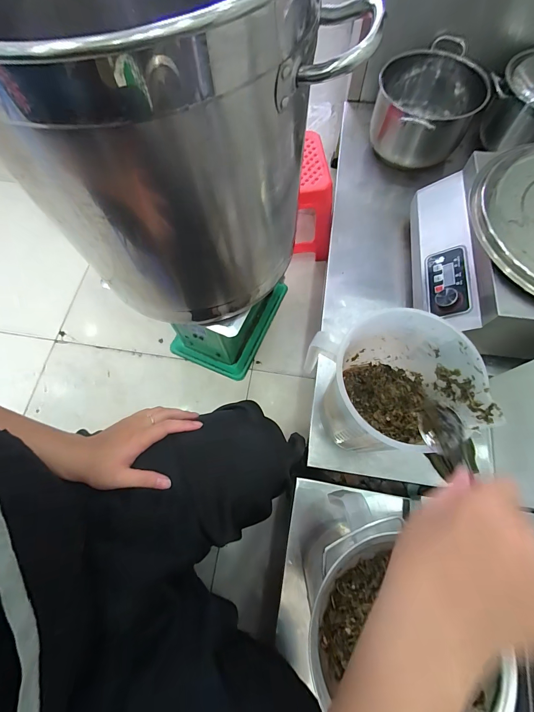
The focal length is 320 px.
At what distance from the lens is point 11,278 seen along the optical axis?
4.081ft

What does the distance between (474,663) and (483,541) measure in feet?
0.205

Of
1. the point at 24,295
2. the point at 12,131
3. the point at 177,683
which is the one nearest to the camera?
the point at 12,131

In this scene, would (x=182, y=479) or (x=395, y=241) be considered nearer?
(x=182, y=479)

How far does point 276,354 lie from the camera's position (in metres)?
0.909

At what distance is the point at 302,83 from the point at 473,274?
50.8 cm

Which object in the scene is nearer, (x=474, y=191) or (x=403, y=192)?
(x=474, y=191)

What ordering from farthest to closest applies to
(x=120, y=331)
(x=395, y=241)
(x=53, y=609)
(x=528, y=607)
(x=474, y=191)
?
(x=120, y=331)
(x=395, y=241)
(x=474, y=191)
(x=53, y=609)
(x=528, y=607)

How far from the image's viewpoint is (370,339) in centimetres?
52.2

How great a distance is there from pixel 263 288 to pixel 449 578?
1.488 feet

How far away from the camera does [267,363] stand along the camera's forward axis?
912mm

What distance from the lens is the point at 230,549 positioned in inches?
29.08

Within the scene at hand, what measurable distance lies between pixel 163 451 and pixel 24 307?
1.245 m

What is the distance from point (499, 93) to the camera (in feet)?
2.612

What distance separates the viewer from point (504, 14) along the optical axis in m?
0.925

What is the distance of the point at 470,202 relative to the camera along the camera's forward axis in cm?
63.9

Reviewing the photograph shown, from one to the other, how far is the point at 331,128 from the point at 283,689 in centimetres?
169.3

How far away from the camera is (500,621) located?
0.170 m

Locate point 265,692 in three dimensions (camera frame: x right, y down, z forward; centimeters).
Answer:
(-0.2, 43.4, 40.9)

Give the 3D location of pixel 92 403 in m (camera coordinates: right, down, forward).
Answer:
(-0.513, 0.139, 0.932)

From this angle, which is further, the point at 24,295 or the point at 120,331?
the point at 24,295

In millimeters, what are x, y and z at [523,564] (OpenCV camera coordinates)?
(139, 113, 172)

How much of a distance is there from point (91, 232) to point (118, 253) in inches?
1.41
